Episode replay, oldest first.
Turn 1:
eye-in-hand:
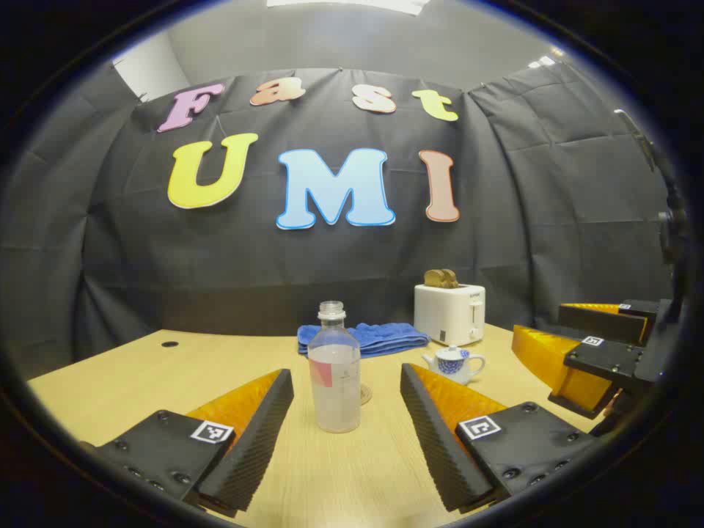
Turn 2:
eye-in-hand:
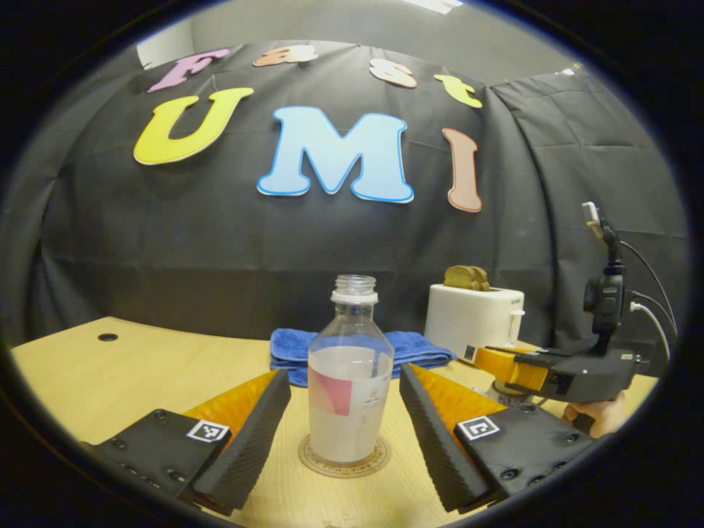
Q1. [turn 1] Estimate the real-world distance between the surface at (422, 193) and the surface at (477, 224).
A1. Estimated: 0.194 m.

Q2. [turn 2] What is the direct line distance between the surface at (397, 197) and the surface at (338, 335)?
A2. They're about 0.439 m apart.

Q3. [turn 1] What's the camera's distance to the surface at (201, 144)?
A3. The surface at (201, 144) sits about 0.485 m away.

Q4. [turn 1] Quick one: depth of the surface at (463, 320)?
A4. About 0.415 m.

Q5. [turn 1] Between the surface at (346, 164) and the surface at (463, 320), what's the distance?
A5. Roughly 0.491 m in a straight line.

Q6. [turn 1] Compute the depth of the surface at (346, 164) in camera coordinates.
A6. Somewhere near 0.545 m.

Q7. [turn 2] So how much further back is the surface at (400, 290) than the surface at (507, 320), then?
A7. Roughly 0.167 m farther from the camera.

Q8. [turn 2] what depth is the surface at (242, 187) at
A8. That's 0.451 m.

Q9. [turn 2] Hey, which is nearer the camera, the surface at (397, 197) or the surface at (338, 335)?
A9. That's the surface at (338, 335).

